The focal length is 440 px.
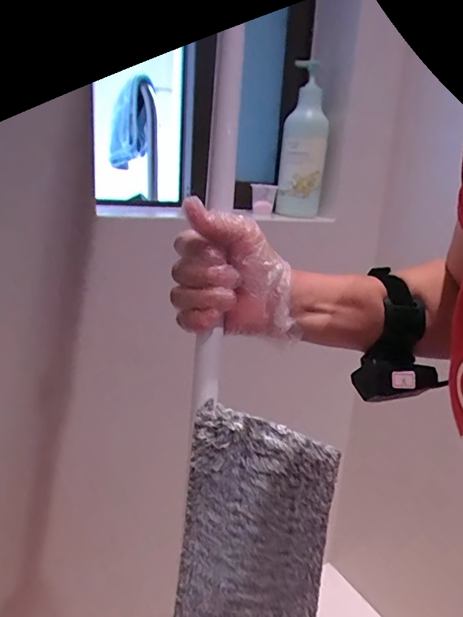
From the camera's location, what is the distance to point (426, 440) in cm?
108.8

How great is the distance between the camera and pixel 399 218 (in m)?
1.03

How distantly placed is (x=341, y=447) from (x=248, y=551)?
85.4 cm

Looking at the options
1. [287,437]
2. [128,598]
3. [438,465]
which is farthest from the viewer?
[438,465]

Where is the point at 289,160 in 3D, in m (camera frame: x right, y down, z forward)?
(0.120, -0.308, 0.918)

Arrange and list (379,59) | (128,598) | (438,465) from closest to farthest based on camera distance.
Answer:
(379,59) → (128,598) → (438,465)

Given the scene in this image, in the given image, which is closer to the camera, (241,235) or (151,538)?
(241,235)

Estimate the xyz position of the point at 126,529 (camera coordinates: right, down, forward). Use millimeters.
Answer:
(-233, 492, 983)

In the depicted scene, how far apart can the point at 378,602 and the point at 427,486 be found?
29.2cm

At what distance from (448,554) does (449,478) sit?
17.1 centimetres

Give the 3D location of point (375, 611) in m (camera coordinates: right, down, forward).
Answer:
(0.338, 0.713, 1.036)

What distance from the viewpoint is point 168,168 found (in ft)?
3.58

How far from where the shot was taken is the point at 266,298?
342 millimetres

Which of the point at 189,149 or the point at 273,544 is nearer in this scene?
the point at 273,544

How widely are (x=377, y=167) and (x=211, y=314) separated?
30.70 inches

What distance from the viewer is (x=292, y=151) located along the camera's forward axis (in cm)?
91.4

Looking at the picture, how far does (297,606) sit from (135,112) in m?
1.03

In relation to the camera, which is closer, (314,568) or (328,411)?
(314,568)

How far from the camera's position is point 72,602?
3.015 ft

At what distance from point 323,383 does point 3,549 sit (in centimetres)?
76.1

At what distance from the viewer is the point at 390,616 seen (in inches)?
40.71

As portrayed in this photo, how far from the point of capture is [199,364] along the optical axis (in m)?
0.36

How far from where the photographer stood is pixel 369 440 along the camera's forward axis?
1112 mm
